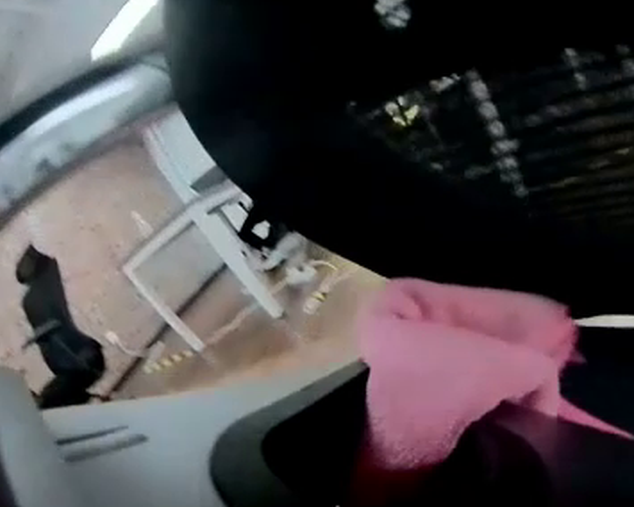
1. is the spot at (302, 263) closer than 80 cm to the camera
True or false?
False.
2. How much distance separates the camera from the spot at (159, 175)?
Its depth is about 354.7 cm.
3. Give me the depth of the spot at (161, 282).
Approximately 301.2 cm.
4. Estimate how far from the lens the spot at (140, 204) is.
About 315.3 cm.
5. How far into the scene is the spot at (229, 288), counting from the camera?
The spot at (229, 288) sits about 262.3 cm away.
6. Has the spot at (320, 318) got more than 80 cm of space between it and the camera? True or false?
True.
